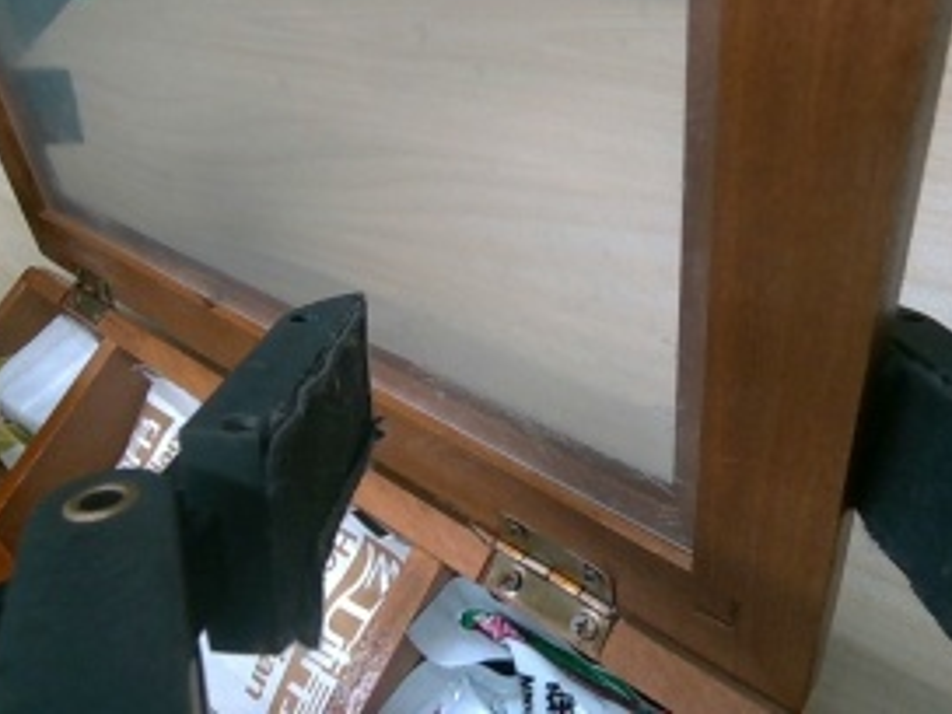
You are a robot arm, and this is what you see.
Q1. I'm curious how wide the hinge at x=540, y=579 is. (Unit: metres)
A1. Around 0.012 metres

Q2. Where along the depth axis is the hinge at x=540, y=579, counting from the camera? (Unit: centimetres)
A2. Around 12.7 centimetres

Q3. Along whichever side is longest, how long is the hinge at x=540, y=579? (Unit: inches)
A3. Around 0.9 inches

